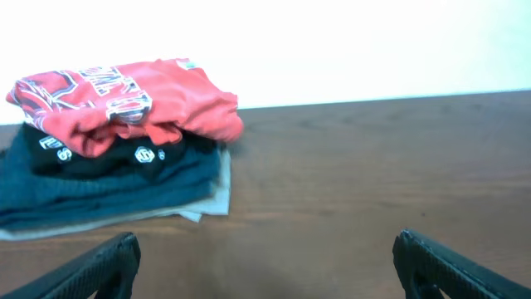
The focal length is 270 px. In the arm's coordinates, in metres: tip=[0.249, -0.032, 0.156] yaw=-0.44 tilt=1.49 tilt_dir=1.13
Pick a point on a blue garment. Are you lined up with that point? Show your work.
Blue garment: pixel (75, 193)
Where the gripper would land, going straight down: below the image
Offset right in the image ≈ -0.200 m
Offset up in the image ≈ 0.152 m
Image right, in the arm's axes = (cos(yaw), sin(yaw)) = (cos(-0.44), sin(-0.44)) = (0.905, -0.426)
Image up, in the arm's axes = (-sin(yaw), cos(yaw)) = (0.426, 0.905)
Move = offset right * image right + offset up * image up = -0.200 * (0.905, -0.426) + 0.152 * (0.426, 0.905) = (-0.116, 0.223) m
New position = tip + move = (0.249, -0.032) + (-0.116, 0.223) = (0.133, 0.191) m
Length of the move = sqrt((-0.116)^2 + 0.223^2) = 0.251 m
Lined up (within 0.02 m)? 0.251 >= 0.02, so no
